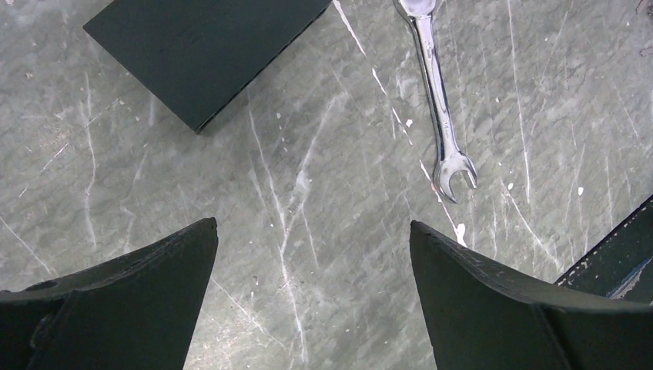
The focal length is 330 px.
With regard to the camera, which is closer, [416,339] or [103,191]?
[103,191]

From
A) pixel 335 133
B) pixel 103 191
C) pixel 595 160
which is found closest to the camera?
pixel 103 191

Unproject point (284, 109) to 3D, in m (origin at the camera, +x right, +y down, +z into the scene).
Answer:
(-0.036, -0.068, 0.292)

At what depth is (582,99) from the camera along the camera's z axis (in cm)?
39.1

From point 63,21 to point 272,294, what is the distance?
267 millimetres

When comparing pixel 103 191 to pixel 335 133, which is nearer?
pixel 103 191

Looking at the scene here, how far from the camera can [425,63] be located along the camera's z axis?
32.6 centimetres

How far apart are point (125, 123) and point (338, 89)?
0.587 ft

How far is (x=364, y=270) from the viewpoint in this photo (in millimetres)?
319

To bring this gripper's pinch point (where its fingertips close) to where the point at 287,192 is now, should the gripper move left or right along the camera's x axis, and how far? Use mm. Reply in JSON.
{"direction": "left", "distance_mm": 28}

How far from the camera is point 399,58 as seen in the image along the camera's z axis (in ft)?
1.05

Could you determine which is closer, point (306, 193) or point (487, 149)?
point (306, 193)

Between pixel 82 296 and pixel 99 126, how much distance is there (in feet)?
0.76

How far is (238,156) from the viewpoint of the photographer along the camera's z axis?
0.28m

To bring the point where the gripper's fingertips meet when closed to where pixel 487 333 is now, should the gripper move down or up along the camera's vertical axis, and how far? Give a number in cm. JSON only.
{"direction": "down", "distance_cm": 1.7}

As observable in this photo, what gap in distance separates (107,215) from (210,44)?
0.504 feet

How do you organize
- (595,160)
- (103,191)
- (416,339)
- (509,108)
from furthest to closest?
(595,160) → (509,108) → (416,339) → (103,191)

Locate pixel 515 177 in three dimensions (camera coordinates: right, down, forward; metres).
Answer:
(0.211, -0.010, 0.366)

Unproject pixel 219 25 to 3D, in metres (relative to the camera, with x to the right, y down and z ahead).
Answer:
(-0.080, -0.123, 0.250)

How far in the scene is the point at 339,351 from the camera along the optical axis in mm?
315

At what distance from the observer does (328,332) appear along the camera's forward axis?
0.31 metres

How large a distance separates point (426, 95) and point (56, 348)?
331 mm

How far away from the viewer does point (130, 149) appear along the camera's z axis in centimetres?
25.8

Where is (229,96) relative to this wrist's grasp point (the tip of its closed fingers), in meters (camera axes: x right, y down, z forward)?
(-0.068, -0.087, 0.106)

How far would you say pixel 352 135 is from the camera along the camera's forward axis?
310 mm

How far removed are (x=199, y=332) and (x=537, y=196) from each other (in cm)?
38.0

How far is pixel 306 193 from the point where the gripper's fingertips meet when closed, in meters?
0.15
